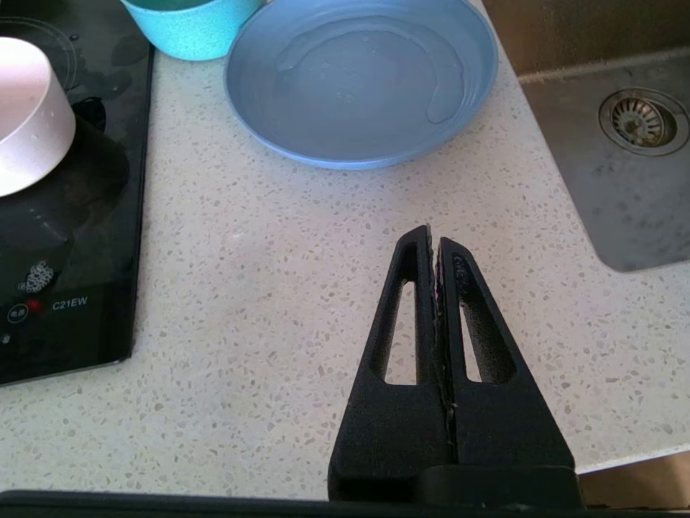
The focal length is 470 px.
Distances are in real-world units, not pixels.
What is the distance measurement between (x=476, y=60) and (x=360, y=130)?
10.5 cm

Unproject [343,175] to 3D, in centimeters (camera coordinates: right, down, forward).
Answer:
(0.1, -6.0, 33.6)

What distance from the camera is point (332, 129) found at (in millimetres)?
360

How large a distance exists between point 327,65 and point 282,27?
0.055 metres

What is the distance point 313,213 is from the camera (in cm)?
32.3

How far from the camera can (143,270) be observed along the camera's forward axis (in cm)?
32.1

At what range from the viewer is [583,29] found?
23.96 inches

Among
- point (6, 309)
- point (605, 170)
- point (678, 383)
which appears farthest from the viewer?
point (605, 170)

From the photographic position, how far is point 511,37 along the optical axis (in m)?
0.609

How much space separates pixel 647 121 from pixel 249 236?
56.8cm

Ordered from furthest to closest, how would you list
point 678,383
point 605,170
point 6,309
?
1. point 605,170
2. point 6,309
3. point 678,383

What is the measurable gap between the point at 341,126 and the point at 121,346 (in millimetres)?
215

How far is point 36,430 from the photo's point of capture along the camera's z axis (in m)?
0.282

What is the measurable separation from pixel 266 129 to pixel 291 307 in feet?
0.468

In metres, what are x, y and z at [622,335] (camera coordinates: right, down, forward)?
(0.161, 0.044, 0.253)

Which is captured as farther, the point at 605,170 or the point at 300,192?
the point at 605,170

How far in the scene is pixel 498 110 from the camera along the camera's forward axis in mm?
346

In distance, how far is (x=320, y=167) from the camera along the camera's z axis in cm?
34.3

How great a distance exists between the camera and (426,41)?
1.283 ft

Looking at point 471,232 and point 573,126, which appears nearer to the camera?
point 471,232

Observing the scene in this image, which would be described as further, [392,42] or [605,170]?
[605,170]

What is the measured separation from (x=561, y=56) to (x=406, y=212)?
494 millimetres

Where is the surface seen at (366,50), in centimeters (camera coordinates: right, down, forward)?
(2.0, -18.0, 40.3)
